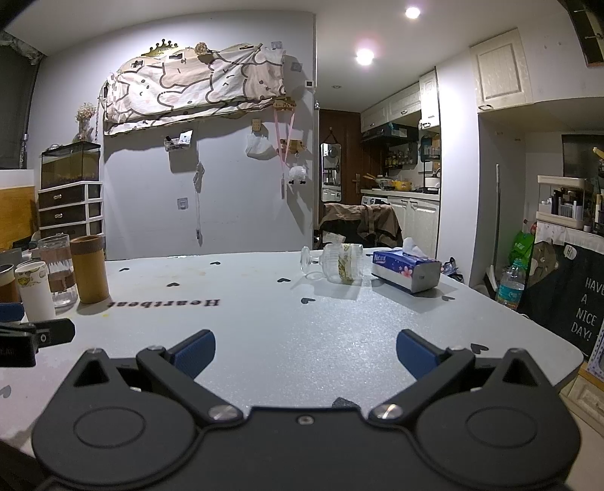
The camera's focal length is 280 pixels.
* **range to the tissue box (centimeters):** 49
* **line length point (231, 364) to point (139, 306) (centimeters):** 25
